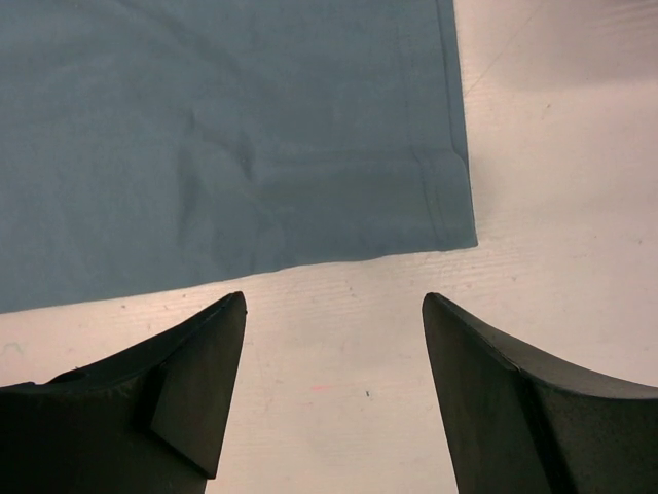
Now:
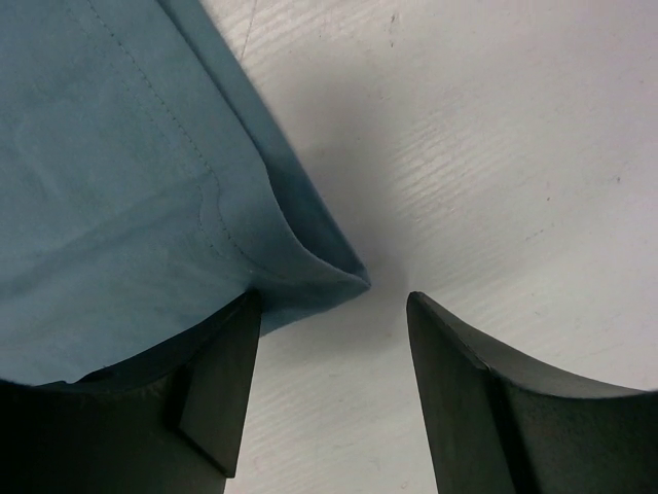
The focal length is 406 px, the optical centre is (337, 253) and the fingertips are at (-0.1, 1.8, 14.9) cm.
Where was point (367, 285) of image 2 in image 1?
[476, 244]
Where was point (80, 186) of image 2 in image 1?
[350, 125]
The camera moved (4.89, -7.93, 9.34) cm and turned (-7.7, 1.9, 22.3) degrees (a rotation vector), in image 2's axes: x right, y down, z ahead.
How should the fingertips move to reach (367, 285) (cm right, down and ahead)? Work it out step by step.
In image 1: (476, 244)
Lens distortion: small
Without the rotation = (476, 244) rotated by (7.7, -1.9, -22.3) degrees = (440, 140)
Disparity in y = 140 - 285 = -145 px
Pixels from centre = 140 - 253 = -113 px
Depth = (focal length * move down - pixels from centre * move ahead) / disparity = (406 * (-7.93) - (-113) * 9.34) / (-145) = (-3219.58 - (-1055.42)) / (-145) = -2164.16 / (-145) = 14.9 cm
Right of the camera = (x - centre x) * depth / focal length = (367 - 337) * 14.9 / 406 = 1.1 cm
Down from the camera = (y - centre y) * depth / focal length = (285 - 253) * 14.9 / 406 = 1.2 cm
From the fingertips = (right, down, depth) - fingertips = (1.1, 1.2, 14.9) - (-0.1, 1.8, 14.9) = (1.2, -0.6, 0.0) cm
Would closing now pinch that exact spot? yes
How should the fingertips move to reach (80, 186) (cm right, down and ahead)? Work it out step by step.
In image 1: (350, 125)
Lens distortion: small
Without the rotation = (350, 125) rotated by (7.7, -1.9, -22.3) degrees = (274, 71)
Disparity in x = 274 - 80 = 194 px
Pixels from centre = 274 - 337 = -63 px
Depth = (focal length * move right - pixels from centre * move ahead) / disparity = (406 * 4.89 - (-63) * 9.34) / 194 = (1985.34 - (-588.42)) / 194 = 2573.76 / 194 = 13.3 cm
Right of the camera = (x - centre x) * depth / focal length = (80 - 337) * 13.3 / 406 = -8.4 cm
Down from the camera = (y - centre y) * depth / focal length = (186 - 253) * 13.3 / 406 = -2.2 cm
From the fingertips = (right, down, depth) - fingertips = (-8.4, -2.2, 13.3) - (-0.1, 1.8, 14.9) = (-8.3, -4.0, -1.6) cm
Would closing now pinch that exact spot? no
